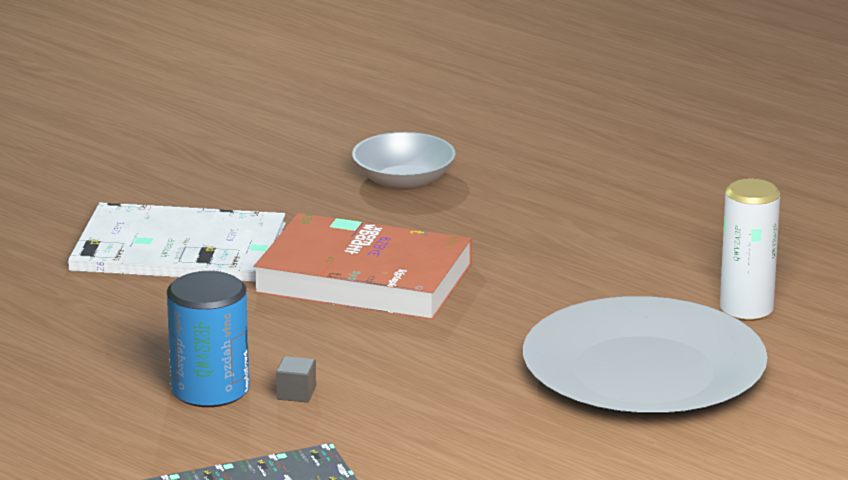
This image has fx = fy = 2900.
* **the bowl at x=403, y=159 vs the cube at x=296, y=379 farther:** The bowl.
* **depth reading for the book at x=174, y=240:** 300 cm.
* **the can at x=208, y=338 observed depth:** 267 cm.
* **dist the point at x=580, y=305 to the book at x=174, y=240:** 44 cm.
